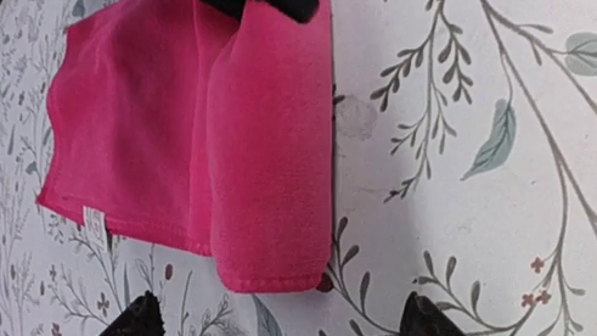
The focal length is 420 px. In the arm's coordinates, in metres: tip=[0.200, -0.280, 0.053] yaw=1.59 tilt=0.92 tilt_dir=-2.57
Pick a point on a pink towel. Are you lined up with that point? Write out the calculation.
Pink towel: at (191, 115)
Where the gripper would land, going straight down: (362, 292)
Offset right in the image ≈ -0.080 m
Offset up in the image ≈ 0.076 m
Image right, in the arm's axes = (cos(yaw), sin(yaw)) = (cos(1.59), sin(1.59)) = (-0.019, 1.000)
Image up, in the arm's axes = (-sin(yaw), cos(yaw)) = (-1.000, -0.019)
Move = offset right * image right + offset up * image up = -0.080 * (-0.019, 1.000) + 0.076 * (-1.000, -0.019) = (-0.074, -0.081) m
Goal = tip + move = (0.200, -0.280) + (-0.074, -0.081) = (0.126, -0.361) m
Length of the move = sqrt((-0.074)^2 + (-0.081)^2) = 0.110 m
Lined up (within 0.02 m)? 0.110 >= 0.02, so no
